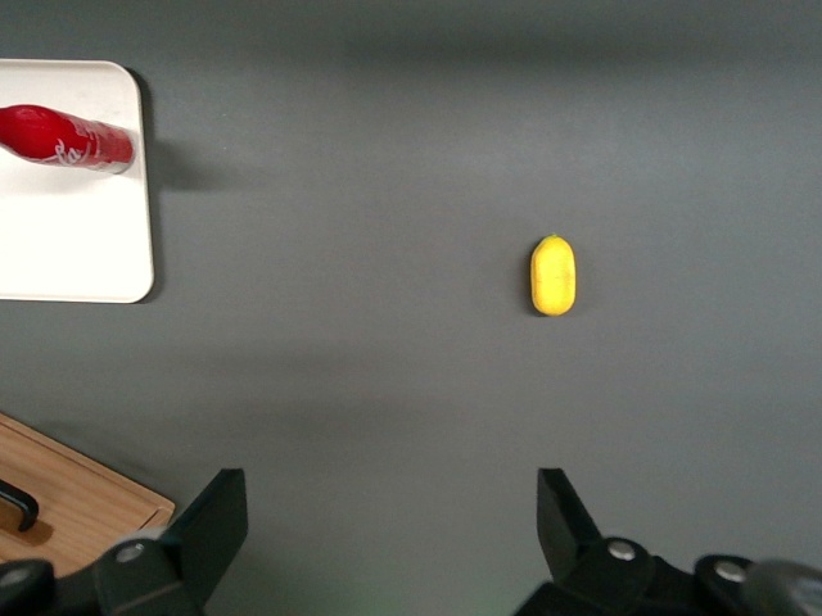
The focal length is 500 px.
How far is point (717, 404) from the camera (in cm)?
59.5
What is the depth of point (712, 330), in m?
0.578
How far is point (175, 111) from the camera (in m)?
0.545
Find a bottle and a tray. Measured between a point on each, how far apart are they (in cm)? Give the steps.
Bottle: at (44, 135), depth ≈ 43.8 cm
Tray: at (75, 230), depth ≈ 57.1 cm
Offset across the image ≈ 9.1 cm
Depth offset = 57.1 − 43.8 = 13.3 cm
Straight-line distance = √(offset across the image² + depth offset²) = √(9.1² + 13.3²) = 16.1 cm
